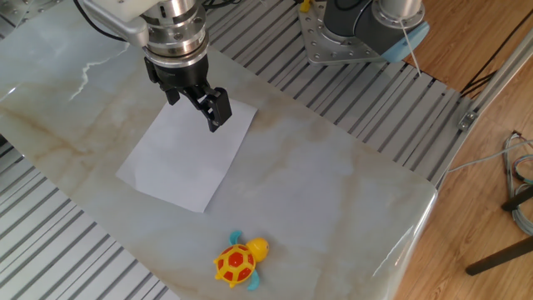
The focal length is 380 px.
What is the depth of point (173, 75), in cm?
51.4
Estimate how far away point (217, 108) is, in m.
0.556
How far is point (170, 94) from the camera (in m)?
0.640
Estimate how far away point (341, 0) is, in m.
0.909
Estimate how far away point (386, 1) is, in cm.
79.8
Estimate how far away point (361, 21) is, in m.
0.902
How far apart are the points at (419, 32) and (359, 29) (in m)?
0.138
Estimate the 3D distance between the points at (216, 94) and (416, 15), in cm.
51.6
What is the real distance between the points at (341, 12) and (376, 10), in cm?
10.9
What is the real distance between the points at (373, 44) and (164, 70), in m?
0.572
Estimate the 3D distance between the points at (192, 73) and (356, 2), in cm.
54.8
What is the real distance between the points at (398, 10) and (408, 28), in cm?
5.6
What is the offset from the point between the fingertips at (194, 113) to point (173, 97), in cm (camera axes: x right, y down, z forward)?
-3.5, -2.8, 0.0
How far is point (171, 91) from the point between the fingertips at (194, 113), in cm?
5.2
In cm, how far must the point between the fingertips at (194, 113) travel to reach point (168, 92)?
5.4
